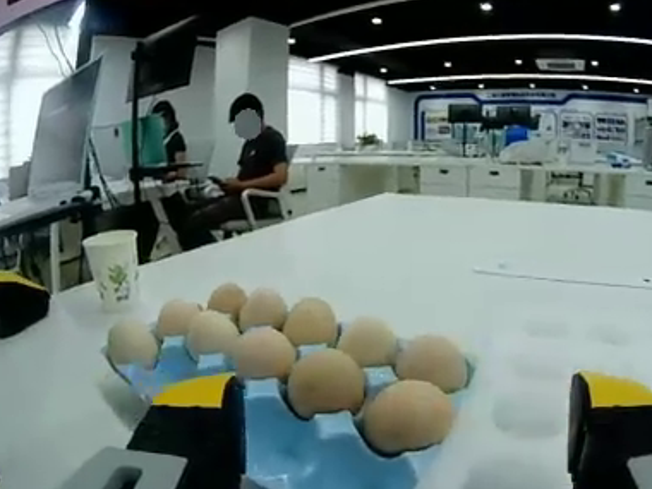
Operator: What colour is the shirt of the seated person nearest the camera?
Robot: Black
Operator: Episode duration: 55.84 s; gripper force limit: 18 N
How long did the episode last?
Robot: 55.84 s
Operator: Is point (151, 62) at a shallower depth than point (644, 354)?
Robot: Nope.
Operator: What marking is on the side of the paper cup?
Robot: The cup has a printed design of green leaves on it.
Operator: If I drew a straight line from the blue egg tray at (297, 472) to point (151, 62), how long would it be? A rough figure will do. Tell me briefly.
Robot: Somewhere around 184 cm.
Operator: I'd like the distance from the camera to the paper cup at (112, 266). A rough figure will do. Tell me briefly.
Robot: Approximately 36 cm.
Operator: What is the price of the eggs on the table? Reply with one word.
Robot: Unknown
